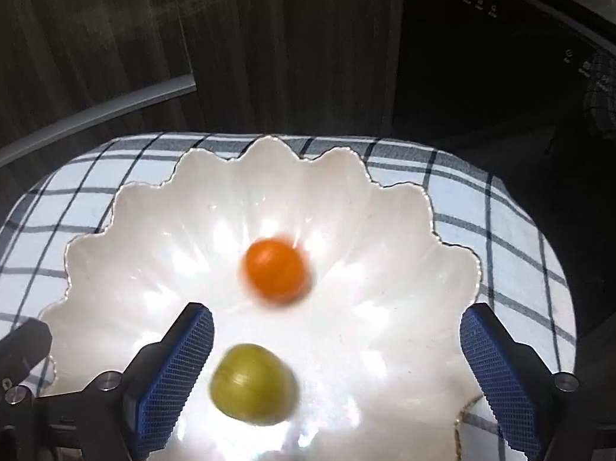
Operator: What's the distance between the white scalloped bowl near 143,235 and the blurred orange mandarin near 275,270?
Robot: 115 millimetres
Operator: What's the depth to the blurred orange mandarin near 275,270?
Robot: 241 millimetres
Operator: Hey, which is nearer the camera, the white scalloped bowl near 143,235 or the green round fruit near 252,383?
Robot: the green round fruit
Operator: is the blurred orange mandarin near 275,270 thinner than 70 millimetres across
Reply YES or NO.
Robot: YES
